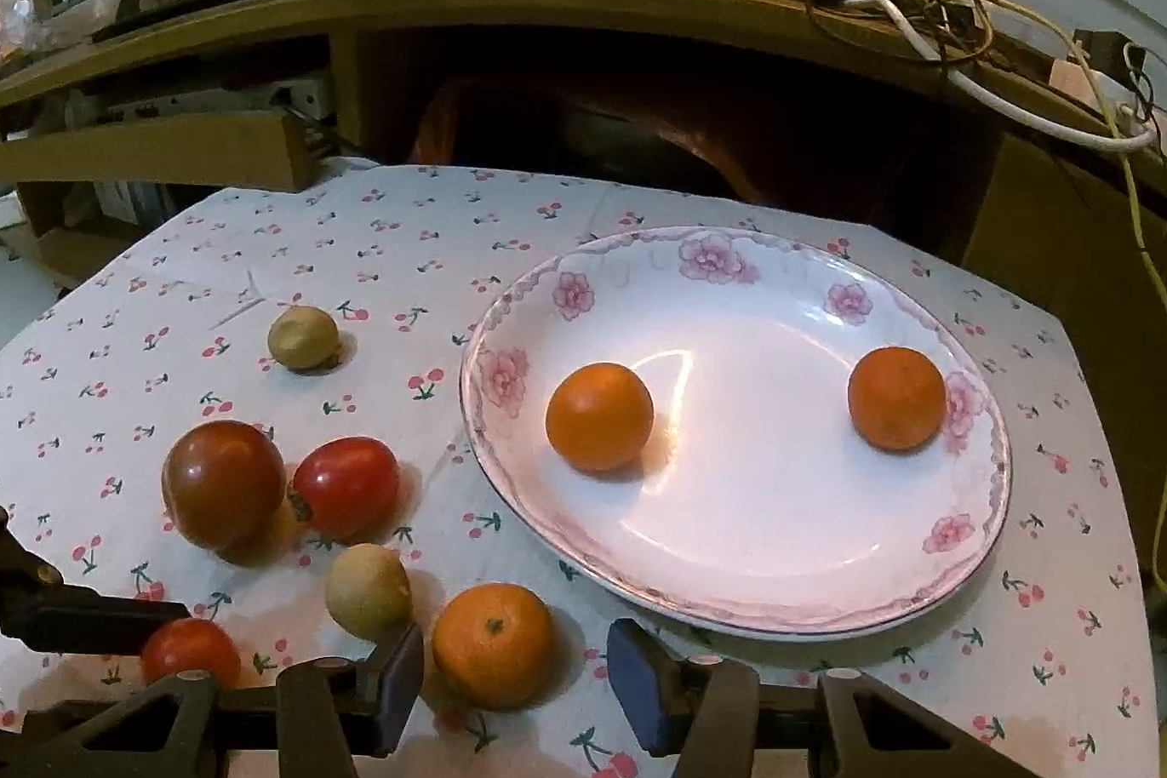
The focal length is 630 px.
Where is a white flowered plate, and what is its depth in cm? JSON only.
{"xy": [965, 554], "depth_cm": 13.7}
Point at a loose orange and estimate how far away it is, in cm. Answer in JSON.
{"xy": [493, 644], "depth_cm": 14.5}
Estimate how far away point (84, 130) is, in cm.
43.2
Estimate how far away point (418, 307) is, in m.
0.269
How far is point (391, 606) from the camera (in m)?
0.160
